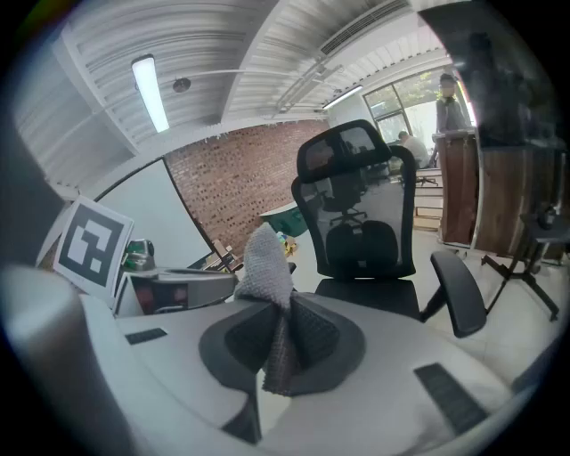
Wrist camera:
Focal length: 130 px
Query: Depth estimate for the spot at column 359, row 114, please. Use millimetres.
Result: 2548mm
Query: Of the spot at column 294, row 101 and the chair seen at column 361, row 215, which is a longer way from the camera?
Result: The spot at column 294, row 101
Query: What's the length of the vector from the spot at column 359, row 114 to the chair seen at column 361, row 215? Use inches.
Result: 150.4in
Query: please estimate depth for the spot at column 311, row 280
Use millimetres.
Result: 1340mm
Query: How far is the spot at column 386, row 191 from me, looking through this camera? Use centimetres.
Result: 39.0cm
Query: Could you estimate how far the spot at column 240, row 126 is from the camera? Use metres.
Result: 2.239m
